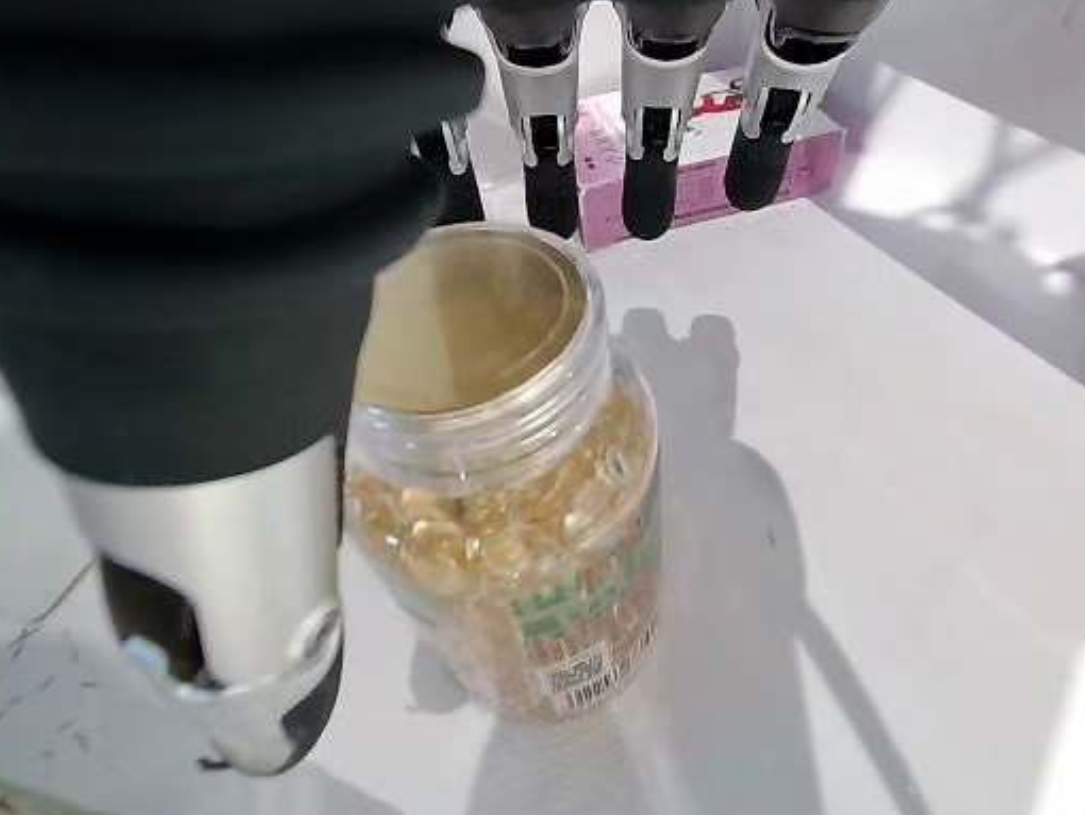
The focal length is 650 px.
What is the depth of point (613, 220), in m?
0.244
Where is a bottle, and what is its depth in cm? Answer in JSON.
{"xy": [530, 569], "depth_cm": 10.1}
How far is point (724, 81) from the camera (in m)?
0.264
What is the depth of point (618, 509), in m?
0.105
